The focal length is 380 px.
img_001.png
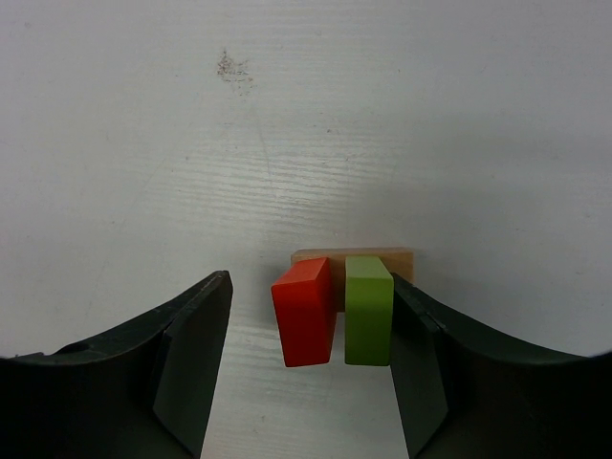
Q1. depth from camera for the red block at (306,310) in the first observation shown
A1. ~106mm.

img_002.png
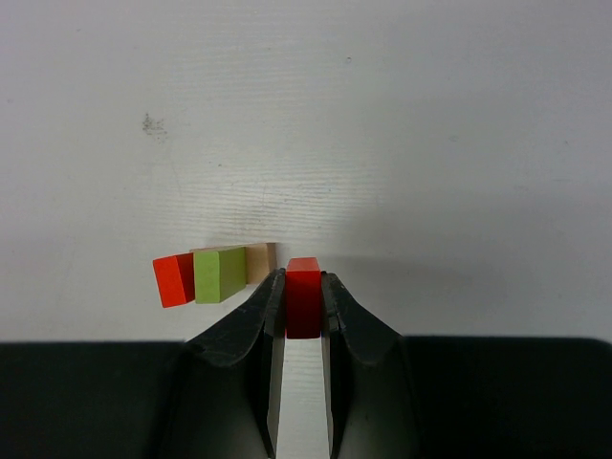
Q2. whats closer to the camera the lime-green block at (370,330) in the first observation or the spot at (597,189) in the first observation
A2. The lime-green block at (370,330) in the first observation.

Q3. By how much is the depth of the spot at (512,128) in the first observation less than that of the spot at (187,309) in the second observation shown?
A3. 93mm.

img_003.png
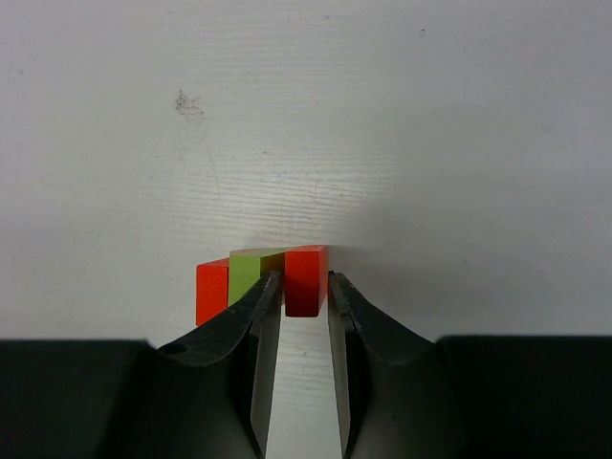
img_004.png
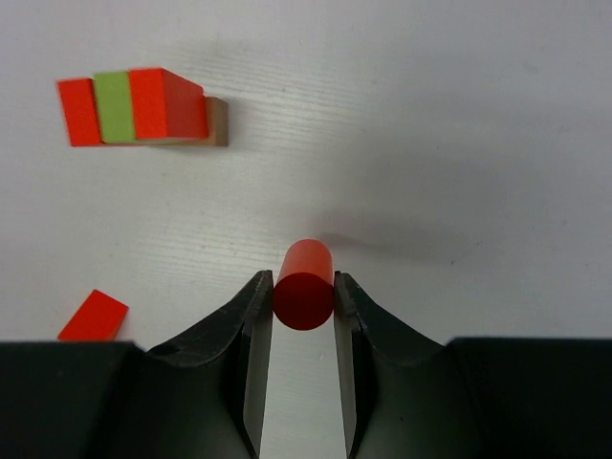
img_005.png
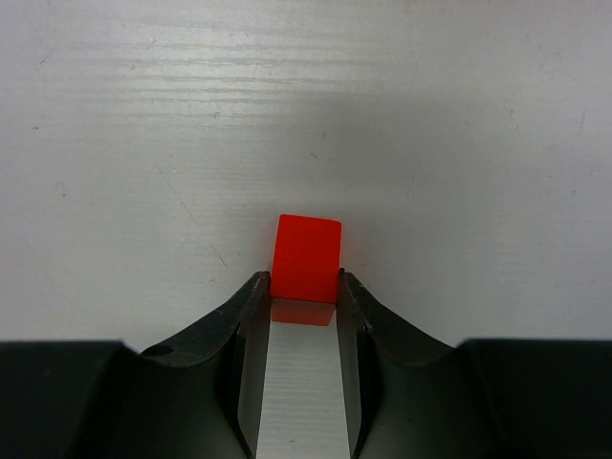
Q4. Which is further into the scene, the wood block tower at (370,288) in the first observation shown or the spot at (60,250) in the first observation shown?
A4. The spot at (60,250) in the first observation shown.

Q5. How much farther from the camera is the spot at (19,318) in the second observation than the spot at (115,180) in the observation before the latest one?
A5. 54mm.

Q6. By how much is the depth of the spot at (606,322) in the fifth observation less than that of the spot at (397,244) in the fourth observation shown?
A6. 50mm.

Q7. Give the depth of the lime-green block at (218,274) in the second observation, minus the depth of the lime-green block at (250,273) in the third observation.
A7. 38mm.

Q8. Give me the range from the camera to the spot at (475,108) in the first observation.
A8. ~166mm.

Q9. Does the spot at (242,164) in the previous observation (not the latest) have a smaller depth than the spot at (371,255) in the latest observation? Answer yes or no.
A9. No.

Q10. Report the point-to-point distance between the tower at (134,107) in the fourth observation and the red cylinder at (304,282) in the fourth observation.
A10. ~89mm.

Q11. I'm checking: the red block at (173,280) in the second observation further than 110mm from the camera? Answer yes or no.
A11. Yes.

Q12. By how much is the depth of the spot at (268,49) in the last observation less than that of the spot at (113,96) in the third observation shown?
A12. 95mm.

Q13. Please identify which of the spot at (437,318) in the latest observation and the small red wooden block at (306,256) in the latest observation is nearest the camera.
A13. The small red wooden block at (306,256) in the latest observation.

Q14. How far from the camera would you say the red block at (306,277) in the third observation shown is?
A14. ~143mm.

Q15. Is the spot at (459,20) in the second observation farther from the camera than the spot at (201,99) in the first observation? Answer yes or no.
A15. Yes.

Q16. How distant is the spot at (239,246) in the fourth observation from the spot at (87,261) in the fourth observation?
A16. ~97mm.

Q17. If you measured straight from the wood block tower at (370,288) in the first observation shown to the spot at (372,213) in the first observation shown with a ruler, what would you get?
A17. ~76mm.

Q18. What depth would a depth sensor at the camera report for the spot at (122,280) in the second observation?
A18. ~263mm.

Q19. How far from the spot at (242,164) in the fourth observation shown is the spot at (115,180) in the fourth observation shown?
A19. ~76mm.

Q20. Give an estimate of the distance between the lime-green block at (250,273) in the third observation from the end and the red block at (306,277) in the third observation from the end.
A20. ~21mm.

